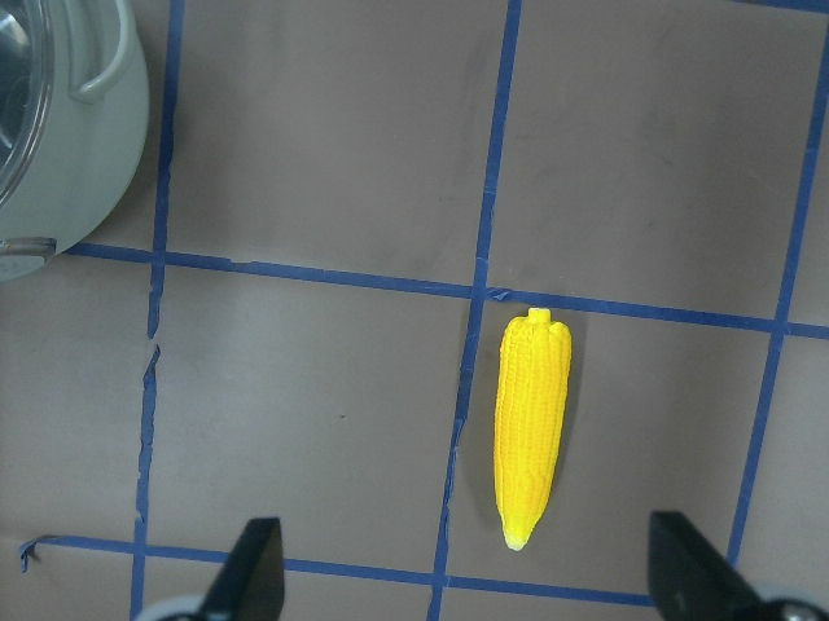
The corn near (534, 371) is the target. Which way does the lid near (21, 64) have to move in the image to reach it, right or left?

right

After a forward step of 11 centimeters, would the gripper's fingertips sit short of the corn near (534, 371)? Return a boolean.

true

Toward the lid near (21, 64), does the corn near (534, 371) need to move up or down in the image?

up

